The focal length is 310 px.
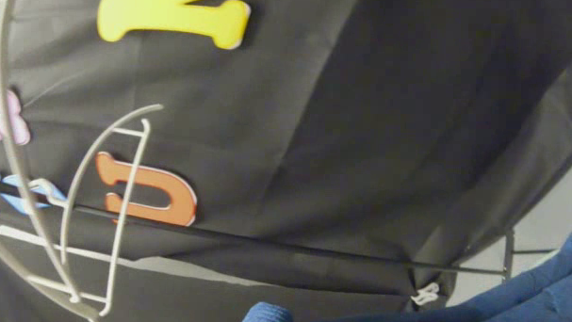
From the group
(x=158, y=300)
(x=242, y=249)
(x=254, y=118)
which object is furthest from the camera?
(x=242, y=249)

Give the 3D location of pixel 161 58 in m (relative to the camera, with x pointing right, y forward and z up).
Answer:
(-0.234, 0.528, 0.236)

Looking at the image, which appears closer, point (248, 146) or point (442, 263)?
point (248, 146)

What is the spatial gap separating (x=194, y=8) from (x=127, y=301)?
852mm

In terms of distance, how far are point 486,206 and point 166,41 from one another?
3.724 feet

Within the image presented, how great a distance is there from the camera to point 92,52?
494 millimetres

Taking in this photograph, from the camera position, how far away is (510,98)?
66.7 centimetres

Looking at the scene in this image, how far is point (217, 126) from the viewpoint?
0.634m

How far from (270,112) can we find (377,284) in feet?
3.002

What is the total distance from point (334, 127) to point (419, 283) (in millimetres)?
973

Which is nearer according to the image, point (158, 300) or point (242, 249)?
point (158, 300)

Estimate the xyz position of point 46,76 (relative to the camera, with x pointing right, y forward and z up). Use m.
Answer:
(-0.533, 0.510, 0.258)

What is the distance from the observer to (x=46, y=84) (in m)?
0.520

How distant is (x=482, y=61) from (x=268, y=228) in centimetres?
77.3

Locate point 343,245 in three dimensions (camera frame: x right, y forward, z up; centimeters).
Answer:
(18.8, 92.9, -30.4)

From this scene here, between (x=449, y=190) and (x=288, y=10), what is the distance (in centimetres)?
74.1

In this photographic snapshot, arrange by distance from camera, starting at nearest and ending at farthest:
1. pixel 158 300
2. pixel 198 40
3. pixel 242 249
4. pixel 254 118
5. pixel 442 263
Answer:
pixel 198 40 → pixel 254 118 → pixel 158 300 → pixel 242 249 → pixel 442 263

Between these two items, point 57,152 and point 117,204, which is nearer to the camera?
point 57,152

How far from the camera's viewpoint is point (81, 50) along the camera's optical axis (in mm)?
487

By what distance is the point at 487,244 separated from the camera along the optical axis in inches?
39.91

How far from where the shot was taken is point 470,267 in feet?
3.474

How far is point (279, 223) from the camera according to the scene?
83.0 centimetres

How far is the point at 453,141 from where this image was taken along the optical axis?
73.6cm
